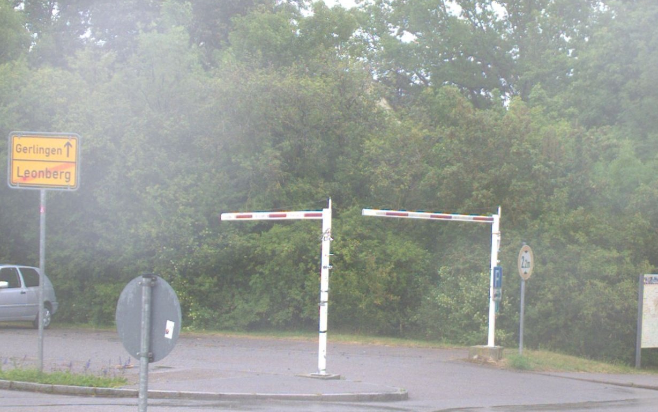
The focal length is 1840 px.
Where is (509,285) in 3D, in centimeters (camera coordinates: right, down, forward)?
(317, 138, 3232)

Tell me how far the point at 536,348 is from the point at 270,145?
39.0 ft

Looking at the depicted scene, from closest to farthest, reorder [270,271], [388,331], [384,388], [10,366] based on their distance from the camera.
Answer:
[10,366]
[384,388]
[388,331]
[270,271]

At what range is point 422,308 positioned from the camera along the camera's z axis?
41.4m

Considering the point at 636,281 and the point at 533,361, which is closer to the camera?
the point at 533,361

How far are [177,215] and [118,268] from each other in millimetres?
2170

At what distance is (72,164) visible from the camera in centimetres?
2208

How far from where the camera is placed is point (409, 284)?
41467mm

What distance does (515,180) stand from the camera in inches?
1643

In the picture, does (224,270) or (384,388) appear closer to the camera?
(384,388)

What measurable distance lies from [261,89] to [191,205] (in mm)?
3042

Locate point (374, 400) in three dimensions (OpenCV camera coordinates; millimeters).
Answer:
(557, 2340, 22259)

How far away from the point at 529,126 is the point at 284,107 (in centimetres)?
552

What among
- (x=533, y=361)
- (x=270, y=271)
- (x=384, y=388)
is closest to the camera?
(x=384, y=388)

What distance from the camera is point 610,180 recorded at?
4074cm

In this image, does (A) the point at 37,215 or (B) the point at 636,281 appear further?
(A) the point at 37,215

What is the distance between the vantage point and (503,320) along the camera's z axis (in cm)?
3837

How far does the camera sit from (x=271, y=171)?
138 feet

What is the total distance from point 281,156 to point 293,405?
70.0ft

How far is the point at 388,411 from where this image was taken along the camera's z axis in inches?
812

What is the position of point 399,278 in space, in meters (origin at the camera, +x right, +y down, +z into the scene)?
(1.54, 1.56, 39.97)

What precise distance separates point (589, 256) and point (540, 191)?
201cm

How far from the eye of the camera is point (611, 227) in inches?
1593
